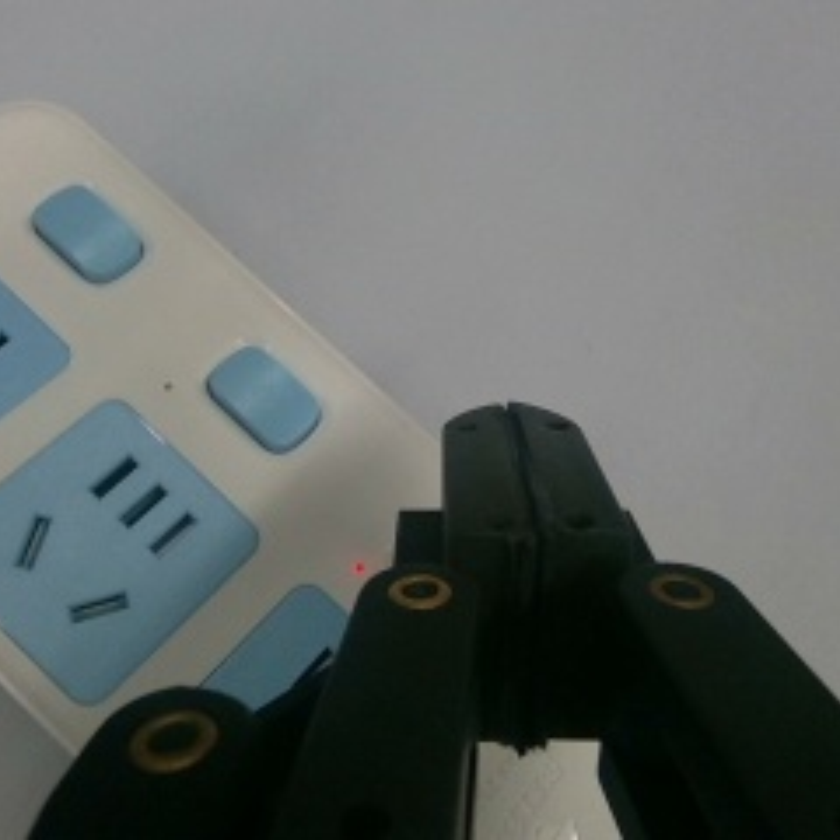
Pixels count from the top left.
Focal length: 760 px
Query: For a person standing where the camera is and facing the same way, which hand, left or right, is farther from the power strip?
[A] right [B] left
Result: [A] right
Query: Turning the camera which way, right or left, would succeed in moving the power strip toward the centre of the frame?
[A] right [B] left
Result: [B] left
